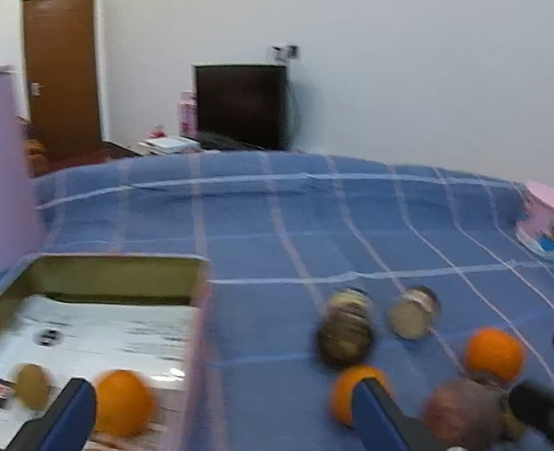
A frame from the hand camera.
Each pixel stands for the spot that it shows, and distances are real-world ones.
### Give an estimate of the distance between point (x=418, y=224) and point (x=347, y=47).
1.26m

### Give an estimate of the distance between point (x=262, y=310) and point (x=299, y=42).
1.67m

### Give an estimate of the distance between point (x=391, y=94) and point (x=74, y=441).
1.50m

